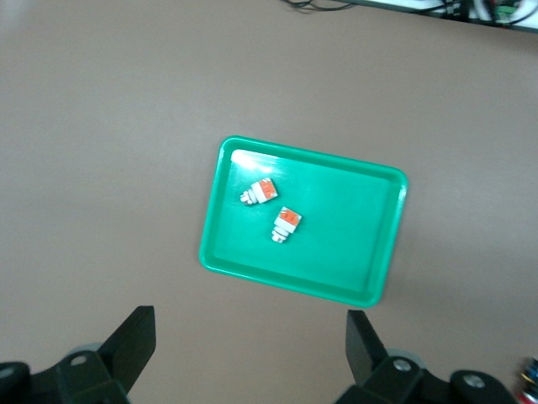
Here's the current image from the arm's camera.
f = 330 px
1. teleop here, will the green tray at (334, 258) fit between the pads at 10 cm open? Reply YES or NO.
NO.
